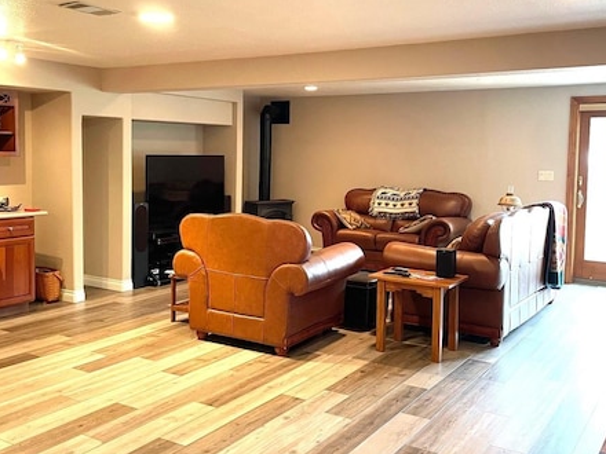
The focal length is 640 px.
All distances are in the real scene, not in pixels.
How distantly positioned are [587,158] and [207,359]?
17.5 ft

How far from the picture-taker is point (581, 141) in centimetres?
766

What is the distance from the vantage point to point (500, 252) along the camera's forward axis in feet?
16.1

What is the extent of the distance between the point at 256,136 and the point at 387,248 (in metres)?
4.70

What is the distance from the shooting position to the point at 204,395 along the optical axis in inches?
156

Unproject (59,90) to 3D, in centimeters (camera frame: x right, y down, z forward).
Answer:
(-229, -129, 593)

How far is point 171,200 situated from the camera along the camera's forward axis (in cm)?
740

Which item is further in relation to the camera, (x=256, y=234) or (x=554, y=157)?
(x=554, y=157)

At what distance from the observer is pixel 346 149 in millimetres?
9199

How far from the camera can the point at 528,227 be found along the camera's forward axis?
556cm

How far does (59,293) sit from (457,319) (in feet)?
12.6

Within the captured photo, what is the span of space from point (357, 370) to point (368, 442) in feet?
3.63

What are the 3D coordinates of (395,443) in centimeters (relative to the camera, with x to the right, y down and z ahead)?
(47, 111, 336)

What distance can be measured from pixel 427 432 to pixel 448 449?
20 centimetres

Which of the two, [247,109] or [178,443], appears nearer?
[178,443]

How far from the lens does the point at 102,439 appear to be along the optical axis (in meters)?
3.32

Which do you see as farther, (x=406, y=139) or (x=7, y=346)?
(x=406, y=139)

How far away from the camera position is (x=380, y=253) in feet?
25.5

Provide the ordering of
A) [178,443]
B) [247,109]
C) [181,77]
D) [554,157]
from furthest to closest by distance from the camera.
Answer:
[247,109] > [554,157] > [181,77] > [178,443]

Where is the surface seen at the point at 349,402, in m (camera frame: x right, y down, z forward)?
(0.27, 1.05, 3.90)

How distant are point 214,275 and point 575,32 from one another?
9.88 ft

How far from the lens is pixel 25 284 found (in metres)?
5.84

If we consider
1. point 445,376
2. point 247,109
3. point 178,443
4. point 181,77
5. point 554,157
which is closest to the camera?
point 178,443
